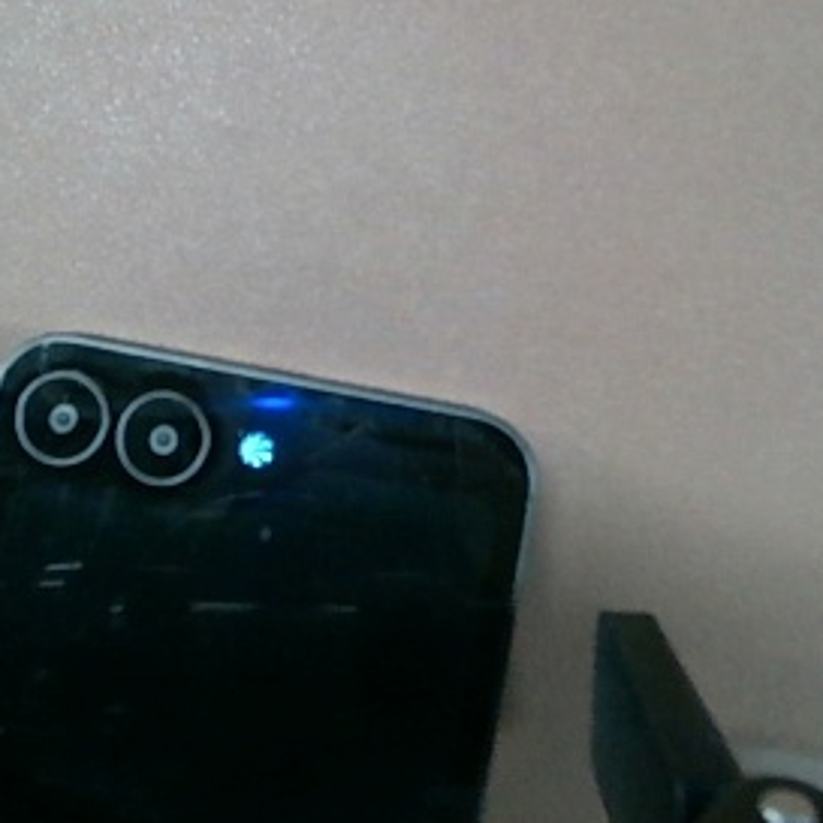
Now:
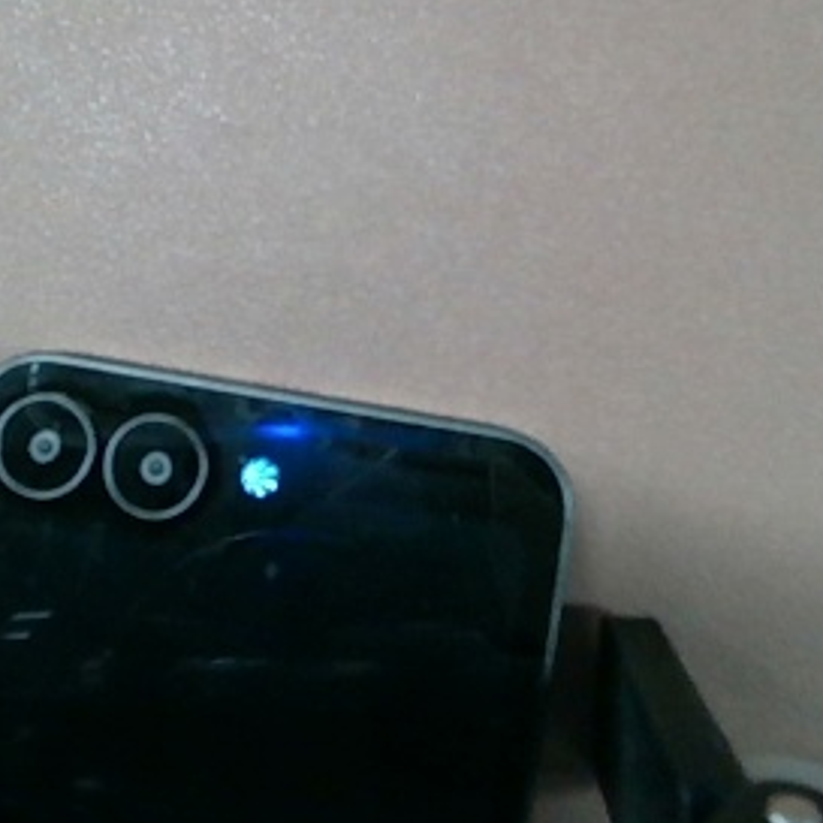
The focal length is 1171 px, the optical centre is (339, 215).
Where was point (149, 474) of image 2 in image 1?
[157, 445]
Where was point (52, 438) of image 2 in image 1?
[70, 411]
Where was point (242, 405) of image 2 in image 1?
[241, 384]
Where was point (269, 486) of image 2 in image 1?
[265, 458]
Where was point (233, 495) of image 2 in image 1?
[232, 465]
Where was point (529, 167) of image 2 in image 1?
[505, 172]
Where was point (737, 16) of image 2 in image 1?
[699, 38]
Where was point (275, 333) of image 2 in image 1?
[272, 319]
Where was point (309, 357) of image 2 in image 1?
[301, 341]
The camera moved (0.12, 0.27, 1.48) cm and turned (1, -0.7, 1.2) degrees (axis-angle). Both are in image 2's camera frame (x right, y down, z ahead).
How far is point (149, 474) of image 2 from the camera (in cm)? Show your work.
Same point in image 1: (157, 445)
Lens distortion: small
Corrected for the turn = (157, 445) rotated by (-1, 0.7, -1.2) degrees = (176, 469)
Shift in x = 176 - 149 = 27 px
Pixels from centre = 176 - 339 = -163 px
Depth = (focal length * move right - pixels from centre * move ahead) / shift = (1171 * 0.12 - (-163) * 1.48) / 27 = (140.52 - (-241.24)) / 27 = 381.76 / 27 = 14.1 cm
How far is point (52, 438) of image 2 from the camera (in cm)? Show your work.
Same point in image 1: (70, 411)
Lens distortion: small
Corrected for the turn = (70, 411) rotated by (-1, 0.7, -1.2) degrees = (89, 437)
Shift in x = 89 - 52 = 37 px
Pixels from centre = 89 - 339 = -250 px
Depth = (focal length * move right - pixels from centre * move ahead) / shift = (1171 * 0.12 - (-250) * 1.48) / 37 = (140.52 - (-370)) / 37 = 510.52 / 37 = 13.8 cm
